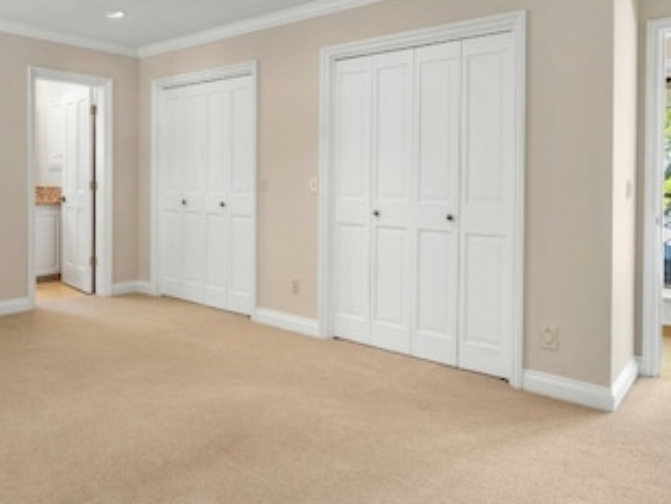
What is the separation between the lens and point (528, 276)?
12.4 ft

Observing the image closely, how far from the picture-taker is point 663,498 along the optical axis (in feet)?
8.78

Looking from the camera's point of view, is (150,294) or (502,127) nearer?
(502,127)

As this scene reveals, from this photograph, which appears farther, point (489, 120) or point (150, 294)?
point (150, 294)

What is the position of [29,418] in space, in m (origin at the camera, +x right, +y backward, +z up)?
(-1.52, -2.85, -0.82)

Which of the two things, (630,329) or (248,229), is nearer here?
(630,329)

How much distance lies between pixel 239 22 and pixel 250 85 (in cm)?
54

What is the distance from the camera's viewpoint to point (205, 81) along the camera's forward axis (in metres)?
5.25

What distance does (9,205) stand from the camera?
4718 millimetres

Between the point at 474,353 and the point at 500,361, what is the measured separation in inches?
6.3

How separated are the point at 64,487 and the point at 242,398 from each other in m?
1.18

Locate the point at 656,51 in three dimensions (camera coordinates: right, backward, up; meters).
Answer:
(1.89, -3.94, 1.24)

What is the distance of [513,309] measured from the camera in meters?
3.83

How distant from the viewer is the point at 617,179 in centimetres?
356

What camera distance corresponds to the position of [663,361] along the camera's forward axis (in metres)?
4.68

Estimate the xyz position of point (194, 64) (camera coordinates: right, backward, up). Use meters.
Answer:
(-1.30, -5.26, 1.74)

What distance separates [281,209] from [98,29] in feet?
7.51

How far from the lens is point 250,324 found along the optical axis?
493 cm

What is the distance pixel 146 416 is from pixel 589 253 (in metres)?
2.49

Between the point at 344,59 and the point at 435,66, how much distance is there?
74 cm

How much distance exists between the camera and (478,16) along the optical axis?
376cm

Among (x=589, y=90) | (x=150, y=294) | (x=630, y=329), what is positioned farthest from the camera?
(x=150, y=294)

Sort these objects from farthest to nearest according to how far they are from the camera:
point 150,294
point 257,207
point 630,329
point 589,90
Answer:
point 150,294
point 257,207
point 630,329
point 589,90
